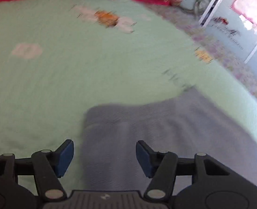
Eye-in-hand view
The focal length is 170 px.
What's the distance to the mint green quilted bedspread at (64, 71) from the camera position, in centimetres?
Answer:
23.3 cm
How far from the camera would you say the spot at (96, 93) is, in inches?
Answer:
9.1 in
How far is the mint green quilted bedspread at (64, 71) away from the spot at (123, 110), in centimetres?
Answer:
10.2 cm
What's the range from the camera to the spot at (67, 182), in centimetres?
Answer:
13.7 cm
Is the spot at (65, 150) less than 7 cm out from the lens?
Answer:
no
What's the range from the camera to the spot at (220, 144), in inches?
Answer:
10.9 in
